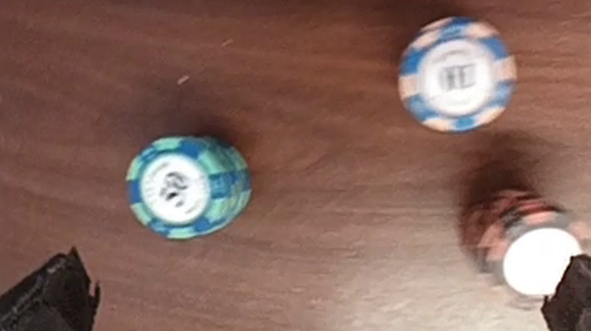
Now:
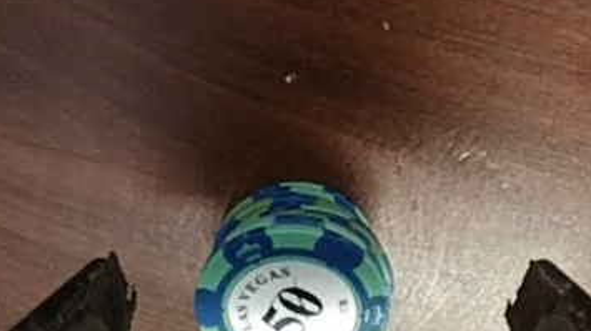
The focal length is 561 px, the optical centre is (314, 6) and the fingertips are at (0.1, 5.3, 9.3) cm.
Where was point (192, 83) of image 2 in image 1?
[136, 92]
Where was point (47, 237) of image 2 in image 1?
[71, 196]
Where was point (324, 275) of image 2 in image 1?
[187, 163]
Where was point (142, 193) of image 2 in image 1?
[120, 159]
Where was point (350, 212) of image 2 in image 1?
[222, 146]
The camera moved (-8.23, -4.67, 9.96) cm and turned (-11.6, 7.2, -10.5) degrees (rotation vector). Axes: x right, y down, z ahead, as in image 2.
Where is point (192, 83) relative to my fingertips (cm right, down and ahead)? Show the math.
In image 1: (136, 92)
Lens distortion: small
With the camera's turn undone = (136, 92) rotated by (11.6, -7.2, 10.5) degrees = (53, -62)
Parallax in y = -62 - 83 = -145 px
Pixels from centre = -62 - 6 = -68 px
Depth = (focal length * move down - pixels from centre * move ahead) / parallax = (561 * (-4.67) - (-68) * 9.96) / (-145) = (-2619.87 - (-677.28)) / (-145) = -1942.59 / (-145) = 13.4 cm
Right of the camera = (x - centre x) * depth / focal length = (192 - 314) * 13.4 / 561 = -2.9 cm
Down from the camera = (y - centre y) * depth / focal length = (83 - 6) * 13.4 / 561 = 1.8 cm
Offset = (right, down, depth) - fingertips = (-2.9, 1.8, 13.4) - (0.1, 5.3, 9.3) = (-3.0, -3.5, 4.1) cm
Between the fingers? no
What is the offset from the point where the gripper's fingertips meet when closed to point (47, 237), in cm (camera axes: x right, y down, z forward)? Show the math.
In image 1: (71, 196)
Lens distortion: noticeable, but triangulation still works here
With the camera's turn undone = (71, 196) rotated by (11.6, -7.2, 10.5) degrees = (-28, 31)
Parallax in y = 31 - 237 = -206 px
Pixels from centre = 31 - 6 = 25 px
Depth = (focal length * move down - pixels from centre * move ahead) / parallax = (561 * (-4.67) - 25 * 9.96) / (-206) = (-2619.87 - 249) / (-206) = -2868.87 / (-206) = 13.9 cm
Right of the camera ~ -7.6 cm
Down from the camera ~ 6.6 cm
Offset = (right, down, depth) - fingertips = (-7.6, 6.6, 13.9) - (0.1, 5.3, 9.3) = (-7.7, 1.3, 4.6) cm
Between the fingers? no
